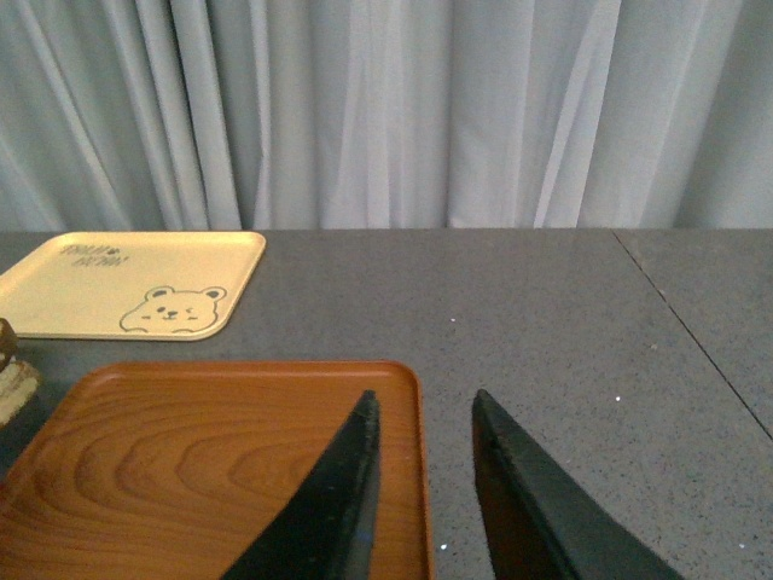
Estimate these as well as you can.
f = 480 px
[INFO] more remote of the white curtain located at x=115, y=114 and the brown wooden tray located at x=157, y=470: The white curtain
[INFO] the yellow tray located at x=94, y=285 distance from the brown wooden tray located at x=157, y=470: 324 mm
